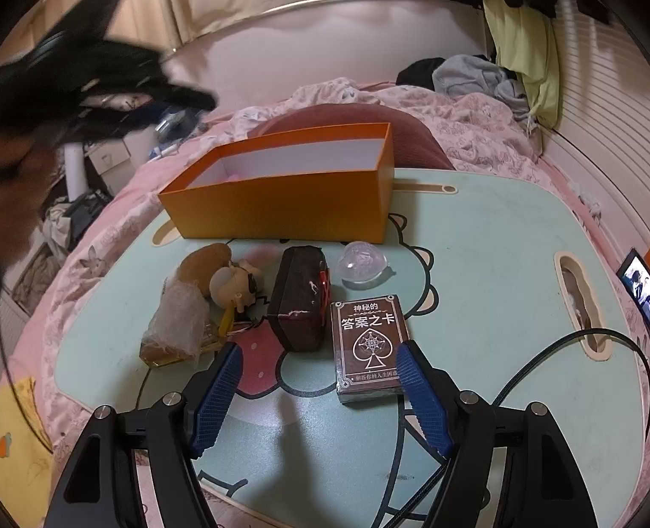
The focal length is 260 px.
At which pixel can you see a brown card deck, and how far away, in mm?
(369, 342), 129 mm

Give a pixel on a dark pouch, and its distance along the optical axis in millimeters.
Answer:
(300,299), 135 millimeters

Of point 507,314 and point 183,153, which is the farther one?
point 183,153

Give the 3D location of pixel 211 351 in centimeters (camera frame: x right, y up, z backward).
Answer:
(-7.9, -6.0, -16.2)

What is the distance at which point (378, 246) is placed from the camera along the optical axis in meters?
0.210

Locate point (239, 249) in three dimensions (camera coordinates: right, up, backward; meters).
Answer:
(-0.081, 0.014, -0.242)

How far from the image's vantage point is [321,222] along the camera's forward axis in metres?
0.210

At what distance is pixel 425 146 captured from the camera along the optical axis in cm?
30.1

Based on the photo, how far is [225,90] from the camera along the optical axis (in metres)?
1.141

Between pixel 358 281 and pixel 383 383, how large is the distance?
85 mm

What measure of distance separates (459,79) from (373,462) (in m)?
1.167

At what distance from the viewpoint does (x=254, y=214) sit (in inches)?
8.65

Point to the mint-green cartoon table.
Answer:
[490,251]

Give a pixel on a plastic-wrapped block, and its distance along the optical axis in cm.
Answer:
(177, 327), 13.6 cm

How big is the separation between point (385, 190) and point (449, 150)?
384mm

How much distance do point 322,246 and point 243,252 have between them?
7.5cm

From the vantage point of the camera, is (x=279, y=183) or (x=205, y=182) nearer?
(x=279, y=183)

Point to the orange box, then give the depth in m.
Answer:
(286, 204), 0.203 m

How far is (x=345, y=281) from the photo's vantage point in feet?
0.625

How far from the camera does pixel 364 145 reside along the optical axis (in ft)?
0.875

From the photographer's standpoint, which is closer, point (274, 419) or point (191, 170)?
point (274, 419)

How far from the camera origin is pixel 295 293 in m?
0.138

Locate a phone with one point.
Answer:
[641, 291]
